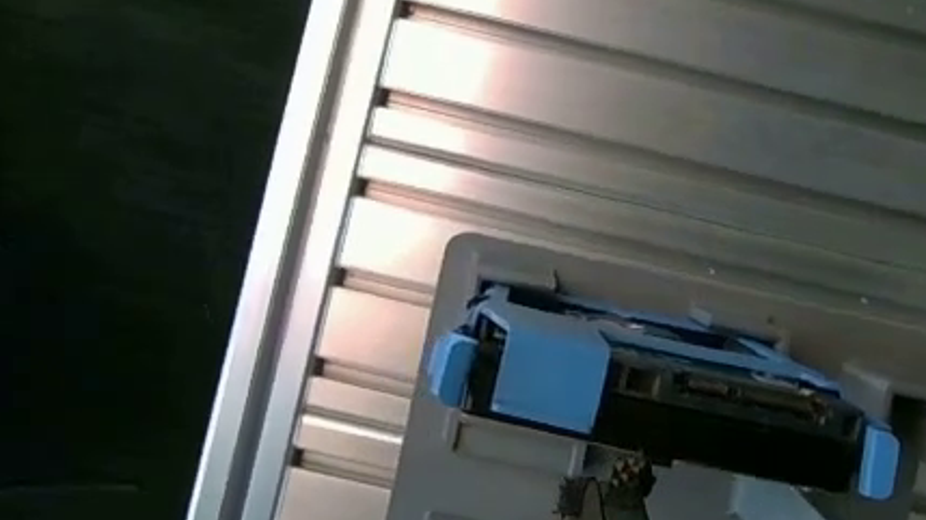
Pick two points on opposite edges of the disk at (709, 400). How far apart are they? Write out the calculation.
Real size: about 11.4 cm
Endpoints: (441, 336), (900, 446)
Size in pixels = sqrt((900 - 441)^2 + (446 - 336)^2) = 472 px
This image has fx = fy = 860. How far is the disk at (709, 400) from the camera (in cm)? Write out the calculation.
Distance from the camera = focal length * real size / size in pixels = 860 * 11.4 / 472 = 20.8 cm
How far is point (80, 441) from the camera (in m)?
1.12
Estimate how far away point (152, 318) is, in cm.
112.7
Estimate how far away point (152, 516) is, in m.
1.12
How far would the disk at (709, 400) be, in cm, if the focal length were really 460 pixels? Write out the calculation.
Distance from the camera = focal length * real size / size in pixels = 460 * 11.4 / 472 = 11.1 cm
